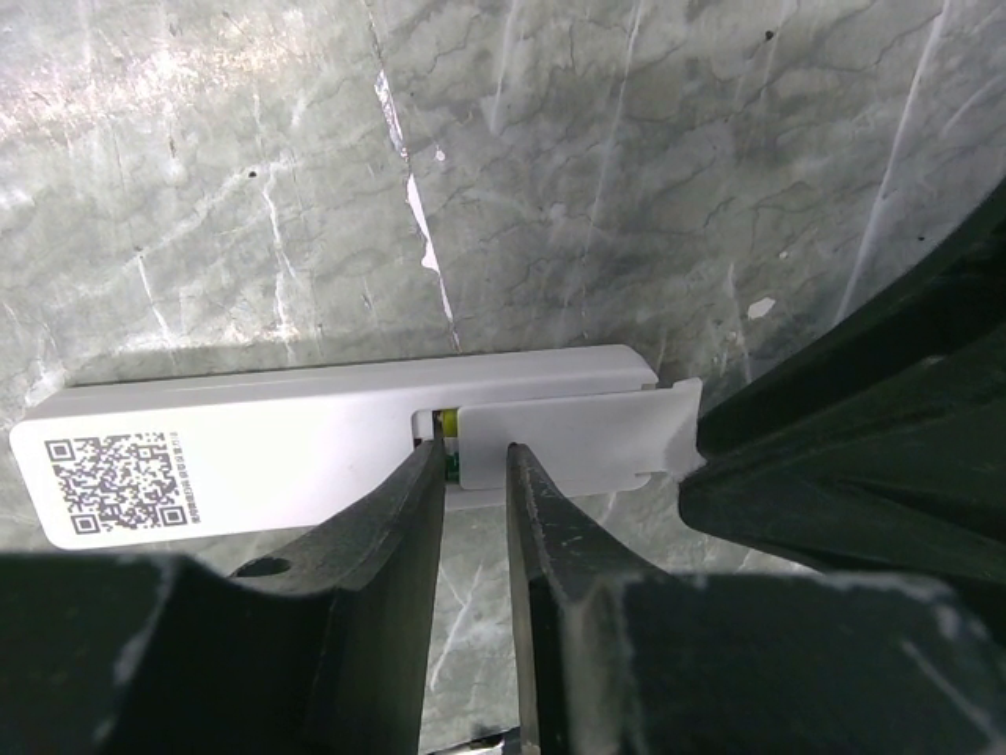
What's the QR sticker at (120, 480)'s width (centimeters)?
Best guess: 2.8 cm.
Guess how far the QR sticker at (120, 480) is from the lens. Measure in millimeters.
Around 140 mm.
